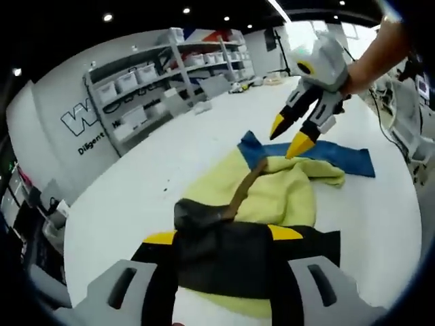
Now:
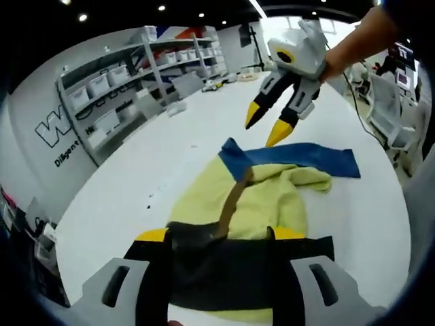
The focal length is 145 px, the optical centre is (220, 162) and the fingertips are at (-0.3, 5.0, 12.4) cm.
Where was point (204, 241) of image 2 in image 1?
[211, 220]
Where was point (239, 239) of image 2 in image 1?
[246, 221]
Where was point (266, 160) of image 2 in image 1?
[282, 153]
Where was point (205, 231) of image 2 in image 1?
[214, 211]
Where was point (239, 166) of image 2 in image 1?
[255, 156]
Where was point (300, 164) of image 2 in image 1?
[314, 158]
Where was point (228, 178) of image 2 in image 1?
[243, 166]
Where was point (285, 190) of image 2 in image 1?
[297, 177]
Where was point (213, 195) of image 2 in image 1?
[227, 181]
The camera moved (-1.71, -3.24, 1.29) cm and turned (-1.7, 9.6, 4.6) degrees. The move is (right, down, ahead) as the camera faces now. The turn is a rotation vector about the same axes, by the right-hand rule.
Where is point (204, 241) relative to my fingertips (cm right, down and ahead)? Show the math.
In image 1: (211, 220)
Lens distortion: too large to triangulate
Estimated depth ~ 18.2 cm
Right of the camera ~ -2.3 cm
Down from the camera ~ 11.1 cm
From the fingertips = (right, down, depth) - fingertips = (-2.3, 11.1, 18.2) - (-0.3, 5.0, 12.4) = (-2.0, 6.1, 5.8) cm
Is that point where the fingertips would close? no
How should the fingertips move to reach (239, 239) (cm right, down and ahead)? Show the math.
In image 1: (246, 221)
Lens distortion: too large to triangulate
Estimated depth ~ 18.3 cm
Right of the camera ~ 2.7 cm
Down from the camera ~ 10.8 cm
From the fingertips = (right, down, depth) - fingertips = (2.7, 10.8, 18.3) - (-0.3, 5.0, 12.4) = (3.0, 5.8, 5.9) cm
Is that point where the fingertips would close? no
